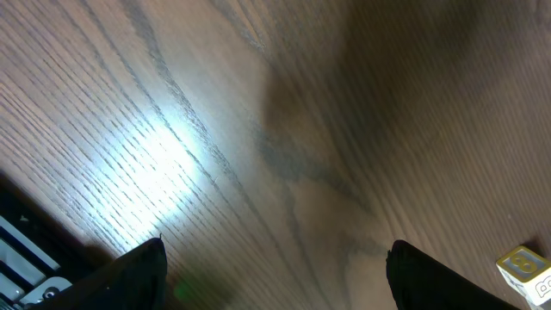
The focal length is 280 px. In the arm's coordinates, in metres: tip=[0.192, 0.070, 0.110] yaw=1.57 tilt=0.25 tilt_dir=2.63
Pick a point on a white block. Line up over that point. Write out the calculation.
White block: at (525, 268)
Spot straight below the gripper: (256, 162)
Offset right in the image ≈ 0.233 m
Offset up in the image ≈ -0.096 m
Image right, in the arm's axes = (cos(yaw), sin(yaw)) = (cos(1.57), sin(1.57)) = (0.001, 1.000)
Image up, in the arm's axes = (-sin(yaw), cos(yaw)) = (-1.000, 0.001)
Move = offset right × image right + offset up × image up = 0.233 × (0.001, 1.000) + (-0.096) × (-1.000, 0.001) = (0.096, 0.233) m
Target = tip + move = (0.192, 0.070) + (0.096, 0.233) = (0.288, 0.303) m
Distance to move = √(0.096² + 0.233²) = 0.252 m
Lined up already (within 0.02 m)? 0.252 ≥ 0.02, so no
